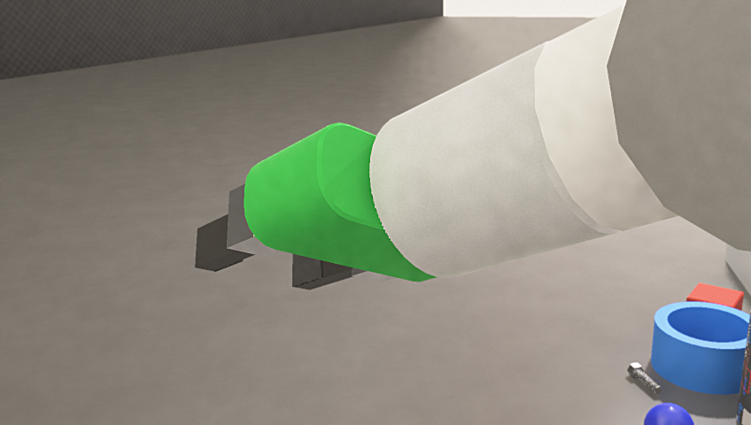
Say the depth of the point at (664, 323). Approx. 72.3cm.
Which is farther away in this picture, the point at (432, 214) or the bolt at pixel (643, 377)? The bolt at pixel (643, 377).
Please report the distance between the lens and the point at (160, 20). Approx. 369.3cm.
